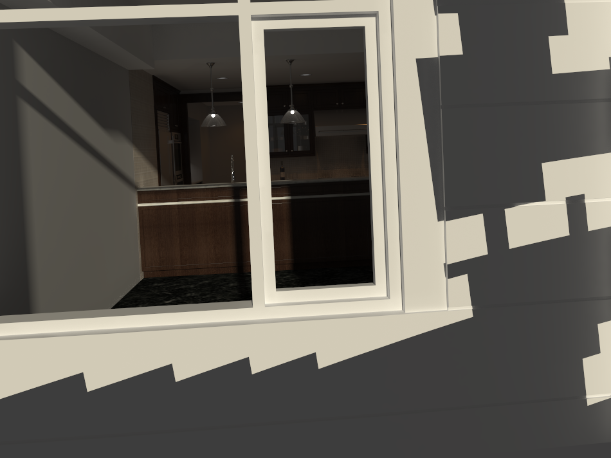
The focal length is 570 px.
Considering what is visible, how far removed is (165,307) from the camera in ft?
10.4

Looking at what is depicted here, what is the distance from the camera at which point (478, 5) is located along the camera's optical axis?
9.39ft

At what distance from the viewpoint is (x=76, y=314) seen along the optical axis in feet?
10.2

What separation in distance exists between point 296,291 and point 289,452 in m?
0.83

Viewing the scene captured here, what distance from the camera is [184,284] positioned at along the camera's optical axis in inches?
257

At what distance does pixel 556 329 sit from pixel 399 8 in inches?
75.4

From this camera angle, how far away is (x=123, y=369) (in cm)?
298

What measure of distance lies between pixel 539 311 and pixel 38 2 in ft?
11.6

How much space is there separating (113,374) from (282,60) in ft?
16.2

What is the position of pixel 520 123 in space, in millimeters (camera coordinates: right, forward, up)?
(1139, 2967, 559)

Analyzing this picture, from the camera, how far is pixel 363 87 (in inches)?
380

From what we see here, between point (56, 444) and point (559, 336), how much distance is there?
2692mm

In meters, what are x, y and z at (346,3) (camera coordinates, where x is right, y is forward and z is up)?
(0.22, 2.88, 1.18)

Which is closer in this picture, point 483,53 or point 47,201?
point 483,53

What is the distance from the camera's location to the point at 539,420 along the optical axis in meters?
3.20

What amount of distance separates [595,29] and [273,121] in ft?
23.3

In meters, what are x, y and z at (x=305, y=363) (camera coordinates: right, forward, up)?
(0.00, 3.05, -0.70)

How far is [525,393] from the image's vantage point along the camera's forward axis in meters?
3.17

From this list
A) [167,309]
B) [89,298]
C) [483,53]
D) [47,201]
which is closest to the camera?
[483,53]

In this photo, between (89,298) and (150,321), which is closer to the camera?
(150,321)

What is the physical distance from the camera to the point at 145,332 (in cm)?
296

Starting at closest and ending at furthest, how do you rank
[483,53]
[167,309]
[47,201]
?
[483,53] < [167,309] < [47,201]
